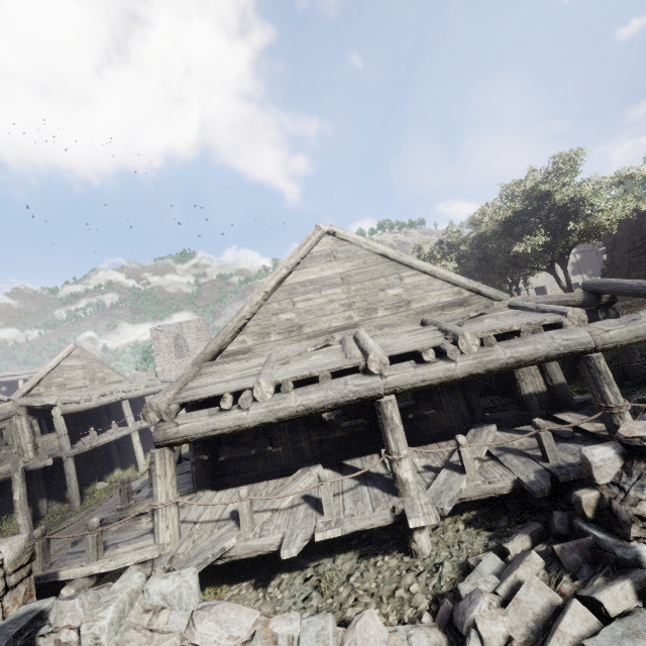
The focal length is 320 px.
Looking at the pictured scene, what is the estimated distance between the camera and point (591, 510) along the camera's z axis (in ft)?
13.9

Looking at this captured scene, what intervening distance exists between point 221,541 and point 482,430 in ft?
19.7

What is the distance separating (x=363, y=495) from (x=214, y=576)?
4.14 metres

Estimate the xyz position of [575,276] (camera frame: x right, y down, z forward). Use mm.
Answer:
(26077, -4841, 33312)

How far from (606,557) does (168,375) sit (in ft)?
128

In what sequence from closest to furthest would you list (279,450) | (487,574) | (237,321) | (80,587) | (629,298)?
(487,574), (80,587), (279,450), (237,321), (629,298)

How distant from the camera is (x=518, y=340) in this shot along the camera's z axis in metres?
6.39

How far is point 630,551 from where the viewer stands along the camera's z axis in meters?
3.74

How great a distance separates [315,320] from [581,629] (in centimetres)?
700

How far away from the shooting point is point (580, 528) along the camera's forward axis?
4285 millimetres

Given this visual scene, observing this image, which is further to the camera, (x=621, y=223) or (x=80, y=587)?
(x=621, y=223)

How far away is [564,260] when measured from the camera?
58.3 feet

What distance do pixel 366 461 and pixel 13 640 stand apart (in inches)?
239

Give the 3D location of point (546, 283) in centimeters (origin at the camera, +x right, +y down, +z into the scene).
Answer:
(2295, -409, 3316)

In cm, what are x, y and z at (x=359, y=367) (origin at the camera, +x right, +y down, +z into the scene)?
(71, 87, 624)

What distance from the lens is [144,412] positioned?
20.6 feet

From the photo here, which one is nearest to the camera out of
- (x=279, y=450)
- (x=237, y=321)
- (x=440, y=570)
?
(x=440, y=570)

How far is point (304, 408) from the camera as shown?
20.1 ft

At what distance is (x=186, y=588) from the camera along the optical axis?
415 cm

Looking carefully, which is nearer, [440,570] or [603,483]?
[603,483]

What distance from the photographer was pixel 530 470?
19.3 feet

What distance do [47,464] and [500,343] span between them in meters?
18.9

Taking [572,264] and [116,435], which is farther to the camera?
[572,264]
